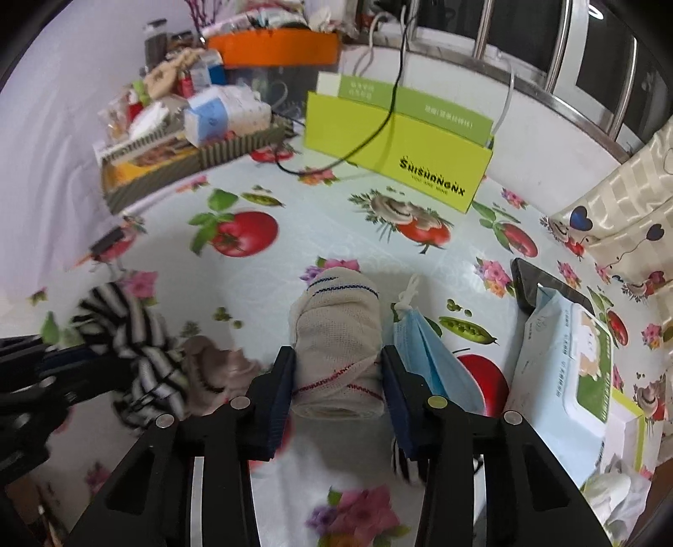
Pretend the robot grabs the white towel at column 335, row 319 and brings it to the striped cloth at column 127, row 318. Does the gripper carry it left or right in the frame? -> Left.
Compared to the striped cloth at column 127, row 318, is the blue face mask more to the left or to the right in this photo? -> Right.
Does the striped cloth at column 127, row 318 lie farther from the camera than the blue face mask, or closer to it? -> Closer.
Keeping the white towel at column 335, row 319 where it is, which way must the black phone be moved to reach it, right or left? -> Left.
